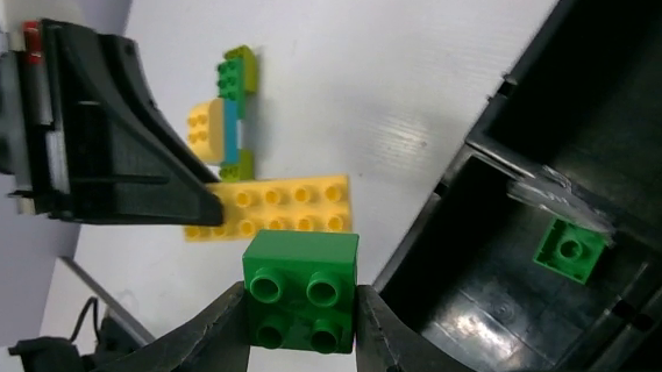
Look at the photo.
If the image were displayed upside down on a monitor, which of the dark green lego located at [299, 273] or the yellow lego located at [206, 128] would a viewer see further down the screen?
the yellow lego
Which has less clearance from the photo's top edge, the dark green lego located at [299, 273] or the yellow lego located at [206, 128]?
the yellow lego
Seen through the back of a slide of this image, which side holds the yellow lego located at [206, 128], right or left?
right
Suppose the green brick located at [232, 87] were placed in the dark green lego located at [299, 273]'s spot. Would it appear smaller in the camera image than it does now?
no
Turned upside down by a half turn, would the image show the yellow lego located at [206, 128] in its right half?
yes
